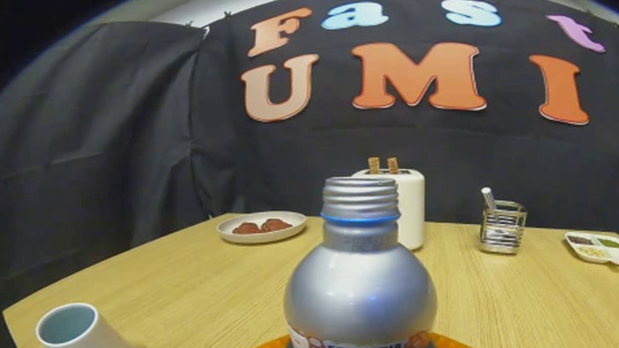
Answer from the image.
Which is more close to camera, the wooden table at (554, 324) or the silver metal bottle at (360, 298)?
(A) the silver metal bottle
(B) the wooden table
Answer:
A
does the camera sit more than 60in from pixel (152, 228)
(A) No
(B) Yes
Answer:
A
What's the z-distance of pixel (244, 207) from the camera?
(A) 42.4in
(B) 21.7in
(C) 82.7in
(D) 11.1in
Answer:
A
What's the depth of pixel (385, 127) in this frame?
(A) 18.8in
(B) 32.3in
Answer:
B
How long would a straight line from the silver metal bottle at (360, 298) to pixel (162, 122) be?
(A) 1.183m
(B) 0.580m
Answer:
A
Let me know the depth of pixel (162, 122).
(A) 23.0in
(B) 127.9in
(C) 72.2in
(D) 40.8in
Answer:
D
